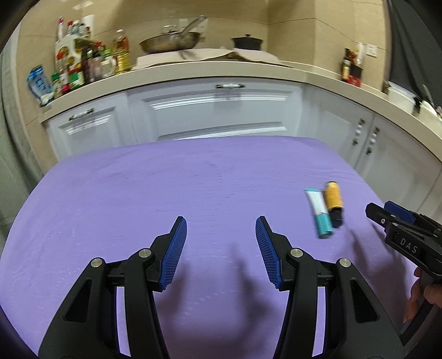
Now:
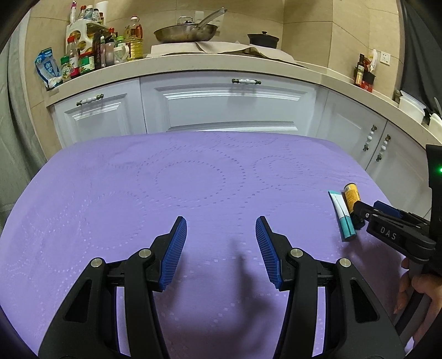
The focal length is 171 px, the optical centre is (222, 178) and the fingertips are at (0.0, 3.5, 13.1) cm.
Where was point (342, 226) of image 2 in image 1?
[318, 223]
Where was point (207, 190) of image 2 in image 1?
[193, 194]
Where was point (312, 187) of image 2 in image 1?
[292, 185]
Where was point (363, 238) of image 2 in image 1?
[344, 235]
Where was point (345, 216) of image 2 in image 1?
[322, 214]
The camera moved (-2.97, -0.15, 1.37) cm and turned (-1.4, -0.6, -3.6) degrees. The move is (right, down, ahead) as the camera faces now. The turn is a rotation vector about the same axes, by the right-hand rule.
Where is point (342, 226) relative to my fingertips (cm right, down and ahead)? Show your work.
Same point in image 1: (318, 223)
Lens distortion: too large to triangulate
Estimated depth ≈ 17.2 cm
Right of the camera ≈ 15.3 cm
Down from the camera ≈ 6.0 cm
From the fingertips = (right, down, depth) - fingertips = (15.3, 6.0, 17.2) - (0.0, 3.5, 13.1) = (15.3, 2.5, 4.1) cm
Between the fingers? no
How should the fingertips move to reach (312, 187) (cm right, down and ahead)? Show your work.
Same point in image 1: (292, 185)
Lens distortion: too large to triangulate
Estimated depth ≈ 23.8 cm
Right of the camera ≈ 14.0 cm
Down from the camera ≈ 1.3 cm
From the fingertips = (right, down, depth) - fingertips = (14.0, 1.3, 23.8) - (0.0, 3.5, 13.1) = (14.0, -2.2, 10.7) cm
Between the fingers? no
